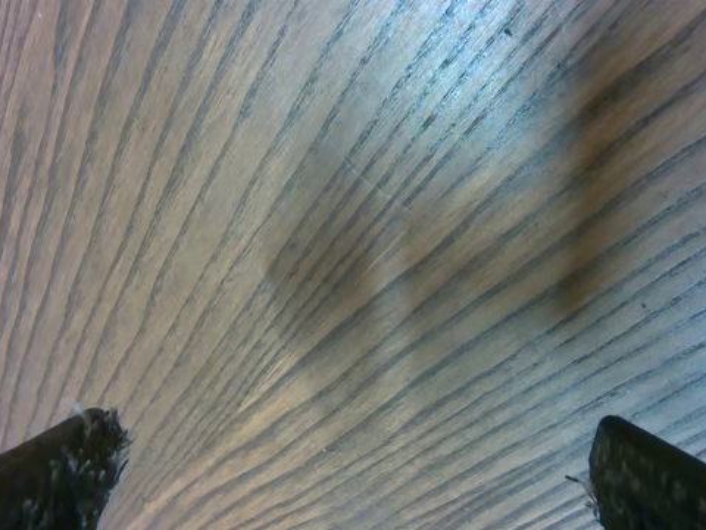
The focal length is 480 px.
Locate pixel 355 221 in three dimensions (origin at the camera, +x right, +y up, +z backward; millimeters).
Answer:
(1, 12, -129)

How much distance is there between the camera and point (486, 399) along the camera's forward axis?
0.14 metres

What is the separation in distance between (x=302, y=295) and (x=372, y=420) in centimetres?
4.7

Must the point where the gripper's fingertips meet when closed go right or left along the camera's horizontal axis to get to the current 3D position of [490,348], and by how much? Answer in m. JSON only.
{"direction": "right", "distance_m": 0.036}

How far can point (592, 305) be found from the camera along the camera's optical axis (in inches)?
4.52

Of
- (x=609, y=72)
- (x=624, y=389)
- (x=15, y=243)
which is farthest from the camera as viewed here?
(x=15, y=243)

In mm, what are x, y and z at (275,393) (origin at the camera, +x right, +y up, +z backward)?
(-26, -44, -164)

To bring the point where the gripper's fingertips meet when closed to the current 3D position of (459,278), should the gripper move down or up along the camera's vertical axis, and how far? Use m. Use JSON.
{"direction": "up", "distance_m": 0.031}

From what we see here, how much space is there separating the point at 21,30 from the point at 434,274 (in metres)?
0.14

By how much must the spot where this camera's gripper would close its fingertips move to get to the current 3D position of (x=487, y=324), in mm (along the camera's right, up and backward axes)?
(34, 19, -32)

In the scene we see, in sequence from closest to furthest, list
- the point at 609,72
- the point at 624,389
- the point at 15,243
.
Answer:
the point at 609,72 < the point at 624,389 < the point at 15,243

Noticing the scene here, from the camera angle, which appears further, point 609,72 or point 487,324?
point 487,324

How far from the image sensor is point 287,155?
0.424 feet

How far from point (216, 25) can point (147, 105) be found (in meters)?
0.03

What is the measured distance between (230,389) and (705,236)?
14.8 cm

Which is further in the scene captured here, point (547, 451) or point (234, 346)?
point (234, 346)

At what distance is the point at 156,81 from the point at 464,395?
0.12 m

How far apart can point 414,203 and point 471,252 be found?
0.02m

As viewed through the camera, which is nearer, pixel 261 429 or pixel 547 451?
pixel 547 451

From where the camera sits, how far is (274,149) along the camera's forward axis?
0.427 feet

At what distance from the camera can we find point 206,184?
14.2 centimetres

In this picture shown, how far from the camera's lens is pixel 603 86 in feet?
0.32

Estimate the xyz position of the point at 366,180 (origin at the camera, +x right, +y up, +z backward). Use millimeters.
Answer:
(4, 22, -124)

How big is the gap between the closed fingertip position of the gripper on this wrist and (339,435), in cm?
6.9

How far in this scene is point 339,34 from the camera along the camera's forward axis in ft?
0.37

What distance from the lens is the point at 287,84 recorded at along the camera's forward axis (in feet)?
0.40

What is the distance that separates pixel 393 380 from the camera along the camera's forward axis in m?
0.14
